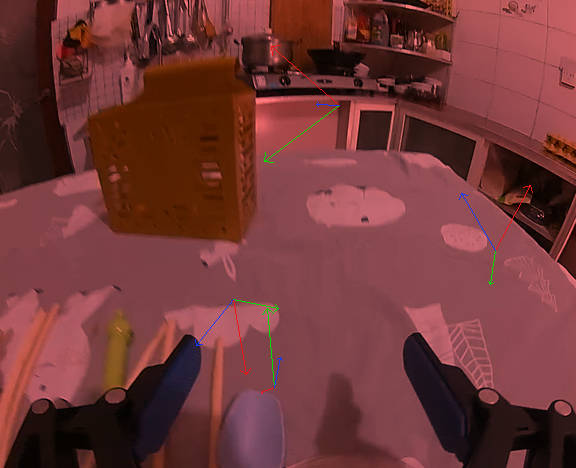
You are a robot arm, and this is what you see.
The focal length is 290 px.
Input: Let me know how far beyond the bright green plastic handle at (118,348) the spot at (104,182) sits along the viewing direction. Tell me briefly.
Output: Roughly 0.101 m farther from the camera.
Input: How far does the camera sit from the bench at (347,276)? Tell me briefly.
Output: It's about 0.226 m away.
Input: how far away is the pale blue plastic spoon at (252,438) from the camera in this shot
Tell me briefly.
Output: 0.117 m.
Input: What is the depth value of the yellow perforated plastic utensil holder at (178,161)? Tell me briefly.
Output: The camera is 0.231 m from the yellow perforated plastic utensil holder at (178,161).
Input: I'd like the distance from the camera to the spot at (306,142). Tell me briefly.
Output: Looks like 1.355 m.
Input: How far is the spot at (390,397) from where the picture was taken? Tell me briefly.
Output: It's 0.140 m away.
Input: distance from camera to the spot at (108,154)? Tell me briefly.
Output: Roughly 0.232 m.
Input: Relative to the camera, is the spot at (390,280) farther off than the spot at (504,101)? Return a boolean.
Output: False
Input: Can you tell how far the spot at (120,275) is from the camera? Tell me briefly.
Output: I'd estimate 0.223 m.
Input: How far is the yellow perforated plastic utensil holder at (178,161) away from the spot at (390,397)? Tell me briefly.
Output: Just about 0.233 m.
